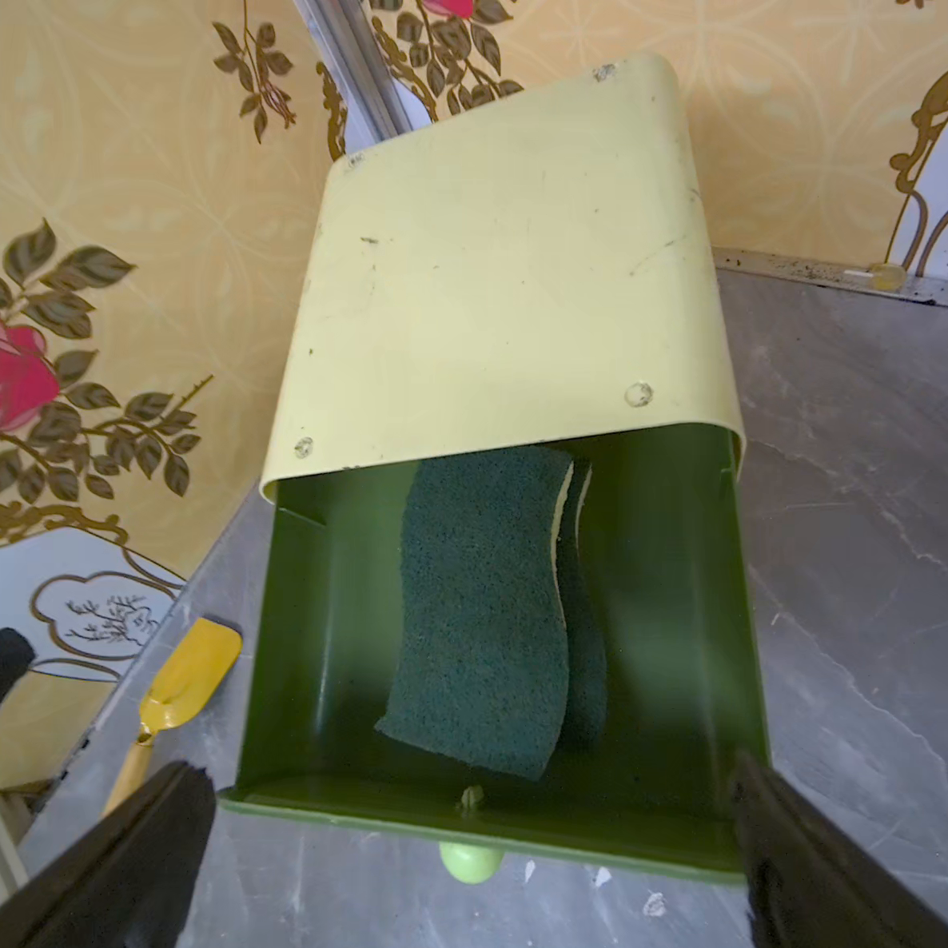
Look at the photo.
The gap between the jaw tips and the yellow trowel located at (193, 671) is about 0.44 metres.
Along the tool axis, the sponge located at (481, 677) sits beyond the tool tip by 0.09 metres.
In the left-right direction, the sponge located at (481, 677) is displaced from the claw by 0.01 metres right.
